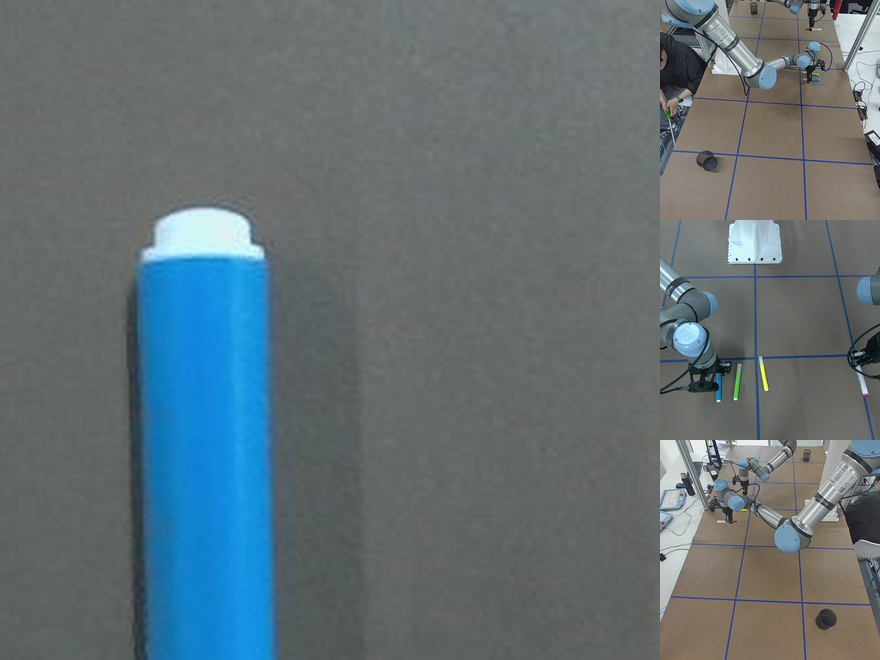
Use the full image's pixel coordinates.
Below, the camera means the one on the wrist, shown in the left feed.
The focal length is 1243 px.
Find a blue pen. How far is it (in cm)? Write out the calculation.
Pixel: (208, 615)
Edges: (140, 600), (272, 598)
Size in pixels = √((272 − 140)² + (600 − 598)²) = 132 px
Physical size ≈ 1.6 cm
Distance = focal length × physical size ÷ size in pixels = 1243 × 1.6 ÷ 132 = 15.1 cm
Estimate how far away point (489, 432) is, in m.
0.161
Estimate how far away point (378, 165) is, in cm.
16.3
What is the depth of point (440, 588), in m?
0.161
